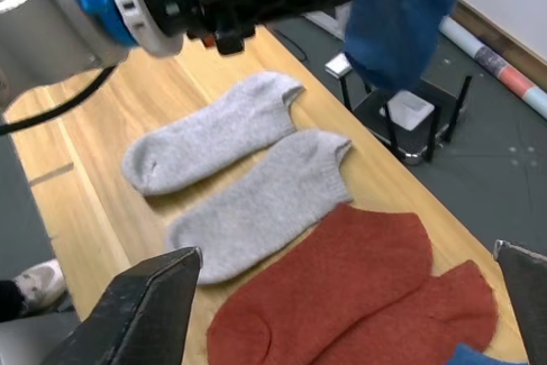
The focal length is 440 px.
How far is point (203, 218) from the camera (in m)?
0.366
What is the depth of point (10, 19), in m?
0.183
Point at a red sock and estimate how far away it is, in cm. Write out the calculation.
Pixel: (363, 258)
Edges: (210, 364), (418, 218)
Size in pixels = sqrt((418 - 210)**2 + (364 - 218)**2) = 254 px
Real size ~ 19.0 cm
Distance = focal length * real size / size in pixels = 440 * 19.0 / 254 = 32.9 cm
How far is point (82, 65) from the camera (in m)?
0.217
